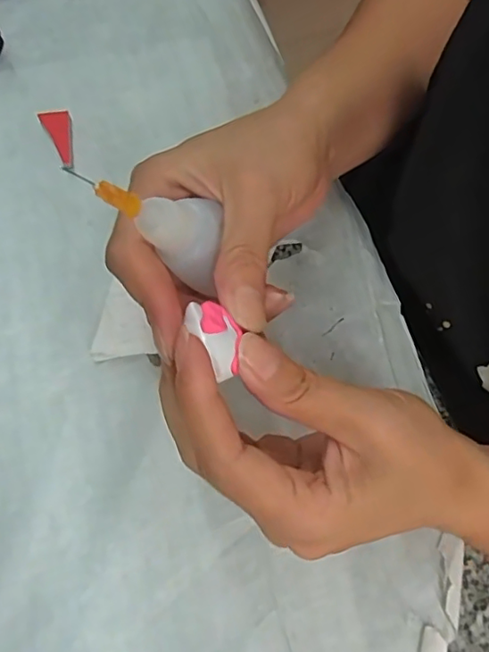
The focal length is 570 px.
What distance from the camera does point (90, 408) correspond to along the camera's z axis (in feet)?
0.896

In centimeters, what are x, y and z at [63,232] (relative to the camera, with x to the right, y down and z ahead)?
(-9.3, -5.0, 29.4)

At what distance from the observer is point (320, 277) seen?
292mm

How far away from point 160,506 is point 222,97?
0.221 metres

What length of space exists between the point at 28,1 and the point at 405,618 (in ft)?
1.267

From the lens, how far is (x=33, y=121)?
0.305m

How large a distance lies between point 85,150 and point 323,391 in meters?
0.201

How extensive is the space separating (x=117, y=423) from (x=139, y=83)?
7.48 inches

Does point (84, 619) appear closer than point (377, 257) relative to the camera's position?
Yes

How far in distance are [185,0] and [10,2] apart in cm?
10.5

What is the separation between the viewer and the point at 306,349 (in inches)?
11.06

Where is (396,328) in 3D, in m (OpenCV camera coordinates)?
(0.077, 0.000, 0.283)

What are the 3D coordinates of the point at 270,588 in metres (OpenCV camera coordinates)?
(0.012, 0.112, 0.256)

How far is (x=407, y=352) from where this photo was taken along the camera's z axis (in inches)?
11.01

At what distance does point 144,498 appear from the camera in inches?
10.27

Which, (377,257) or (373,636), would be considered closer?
(373,636)

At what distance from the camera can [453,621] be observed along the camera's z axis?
25.0 centimetres

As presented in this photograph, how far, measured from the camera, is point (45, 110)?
309 millimetres

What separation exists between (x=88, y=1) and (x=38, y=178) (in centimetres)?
12.2

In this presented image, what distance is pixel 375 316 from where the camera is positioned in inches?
11.23
